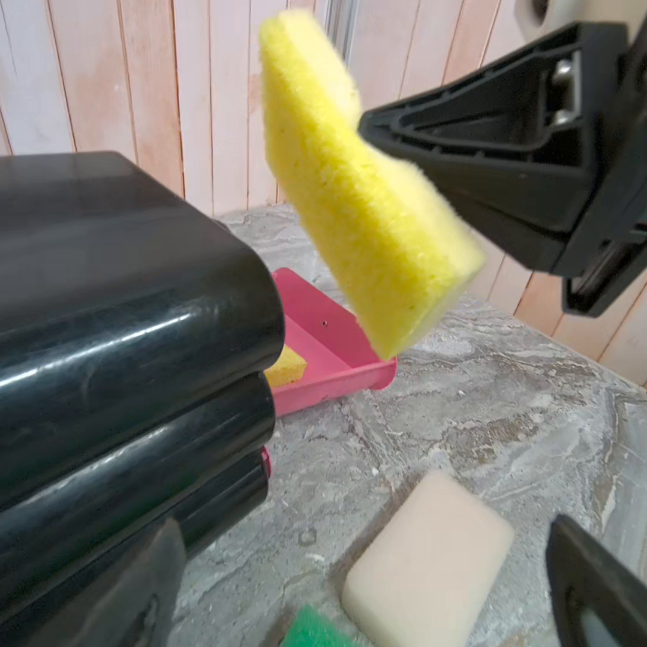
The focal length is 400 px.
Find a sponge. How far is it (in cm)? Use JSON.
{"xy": [402, 256], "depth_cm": 12.8}
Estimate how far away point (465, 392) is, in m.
0.421
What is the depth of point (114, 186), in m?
0.212
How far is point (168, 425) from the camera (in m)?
0.177
